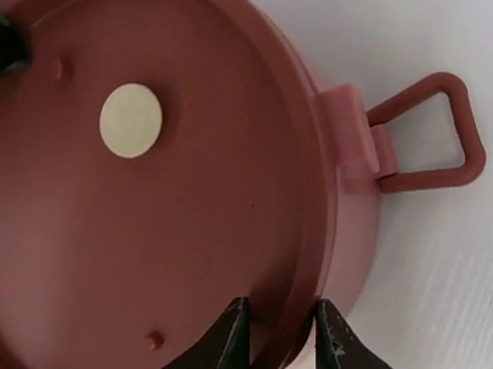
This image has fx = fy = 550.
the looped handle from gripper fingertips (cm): 10.2
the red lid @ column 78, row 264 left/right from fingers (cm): left: 6.5
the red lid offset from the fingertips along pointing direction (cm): 2.5
